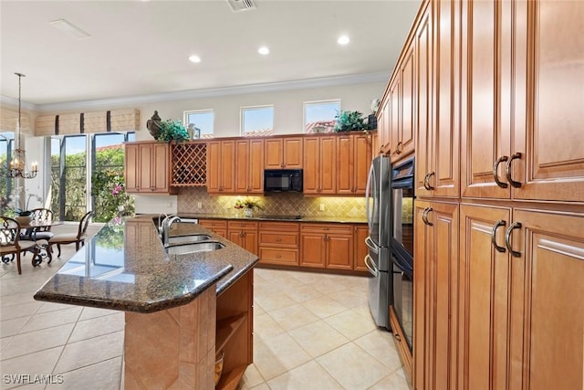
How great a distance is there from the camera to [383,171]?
2.32 m

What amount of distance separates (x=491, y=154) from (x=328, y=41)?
3192 millimetres

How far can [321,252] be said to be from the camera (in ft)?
13.1

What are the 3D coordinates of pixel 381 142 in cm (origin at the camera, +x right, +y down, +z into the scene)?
(106, -61, 299)

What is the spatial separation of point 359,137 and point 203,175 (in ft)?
9.68

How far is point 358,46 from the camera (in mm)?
3480

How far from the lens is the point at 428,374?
4.36 feet

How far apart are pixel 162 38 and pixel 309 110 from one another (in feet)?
8.17

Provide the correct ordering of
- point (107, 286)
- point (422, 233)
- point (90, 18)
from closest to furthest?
point (107, 286) → point (422, 233) → point (90, 18)

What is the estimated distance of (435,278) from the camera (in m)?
1.25

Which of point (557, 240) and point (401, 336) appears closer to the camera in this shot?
point (557, 240)

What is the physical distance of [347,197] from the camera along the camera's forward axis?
14.4 feet

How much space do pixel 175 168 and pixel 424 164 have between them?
15.3 ft

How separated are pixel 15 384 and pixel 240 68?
4.25 m

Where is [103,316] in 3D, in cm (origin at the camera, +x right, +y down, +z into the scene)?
(-198, 127, 266)

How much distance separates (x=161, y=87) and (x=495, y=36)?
5395 mm

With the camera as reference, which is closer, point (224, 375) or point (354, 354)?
point (224, 375)

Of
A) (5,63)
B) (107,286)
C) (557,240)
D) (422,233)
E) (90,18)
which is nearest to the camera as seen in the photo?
(557,240)

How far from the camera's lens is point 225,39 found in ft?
11.0

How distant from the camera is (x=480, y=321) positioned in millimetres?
880

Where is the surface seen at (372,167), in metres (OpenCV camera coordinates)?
(0.81, -0.27, 2.54)

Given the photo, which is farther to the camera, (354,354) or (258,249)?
(258,249)

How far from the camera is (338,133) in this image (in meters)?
4.12
